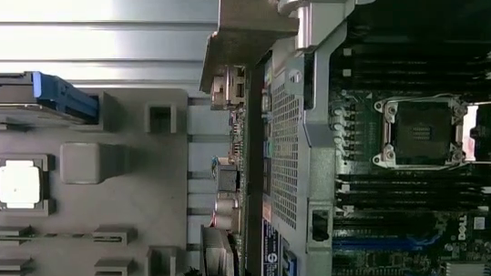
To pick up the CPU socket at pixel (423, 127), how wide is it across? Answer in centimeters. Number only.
8.2
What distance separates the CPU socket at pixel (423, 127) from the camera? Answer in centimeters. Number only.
37.0
